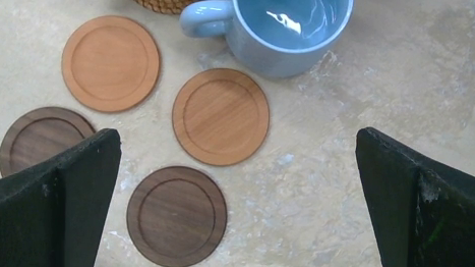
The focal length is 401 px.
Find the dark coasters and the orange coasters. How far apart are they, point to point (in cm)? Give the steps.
Dark coasters: at (176, 215), depth: about 36.1 cm
Orange coasters: at (110, 62), depth: about 37.0 cm
Gap across the image: about 15.2 cm
Depth gap = 37.0 - 36.1 = 0.9 cm
Distance = sqrt(gap across the image^2 + depth gap^2) = sqrt(15.2^2 + 0.9^2) = 15.2 cm
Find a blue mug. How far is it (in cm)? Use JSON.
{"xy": [293, 1], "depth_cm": 37.7}
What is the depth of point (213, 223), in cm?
36.2
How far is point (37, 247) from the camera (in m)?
0.089
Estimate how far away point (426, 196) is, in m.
0.094
